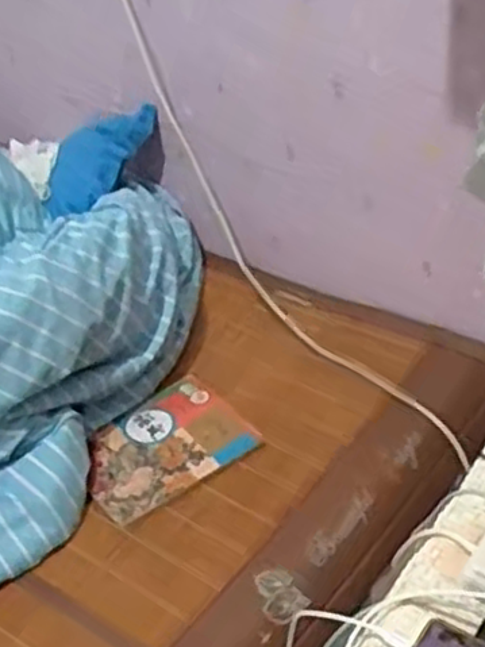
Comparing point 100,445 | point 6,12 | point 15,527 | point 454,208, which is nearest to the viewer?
point 15,527

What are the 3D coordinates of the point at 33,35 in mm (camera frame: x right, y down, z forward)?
(-367, -492, 1582)

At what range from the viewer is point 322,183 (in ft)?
4.680

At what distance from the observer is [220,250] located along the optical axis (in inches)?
60.58

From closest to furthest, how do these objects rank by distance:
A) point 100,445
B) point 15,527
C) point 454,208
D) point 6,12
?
point 15,527, point 100,445, point 454,208, point 6,12

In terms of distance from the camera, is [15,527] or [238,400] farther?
[238,400]

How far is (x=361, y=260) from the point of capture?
58.37 inches

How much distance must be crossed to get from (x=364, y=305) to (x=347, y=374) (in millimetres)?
183

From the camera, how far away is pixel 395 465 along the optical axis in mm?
1220

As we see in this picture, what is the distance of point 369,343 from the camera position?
1.431m

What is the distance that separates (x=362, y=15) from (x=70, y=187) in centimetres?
48.7

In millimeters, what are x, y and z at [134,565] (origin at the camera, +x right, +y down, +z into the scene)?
(-141, 318, 1108)

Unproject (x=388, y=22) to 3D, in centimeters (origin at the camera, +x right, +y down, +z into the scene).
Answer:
(18.5, -38.4, 125.4)

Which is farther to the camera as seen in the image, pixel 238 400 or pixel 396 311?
pixel 396 311

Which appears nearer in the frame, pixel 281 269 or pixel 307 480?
pixel 307 480

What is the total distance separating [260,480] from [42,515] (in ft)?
1.001

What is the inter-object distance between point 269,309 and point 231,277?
90mm

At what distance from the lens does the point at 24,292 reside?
1.109 metres

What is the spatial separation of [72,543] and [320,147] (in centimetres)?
69.9

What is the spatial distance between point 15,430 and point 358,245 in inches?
25.31

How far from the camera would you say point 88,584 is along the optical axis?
109.3 cm

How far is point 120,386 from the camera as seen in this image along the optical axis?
125.7 cm

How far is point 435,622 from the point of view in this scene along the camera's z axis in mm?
688
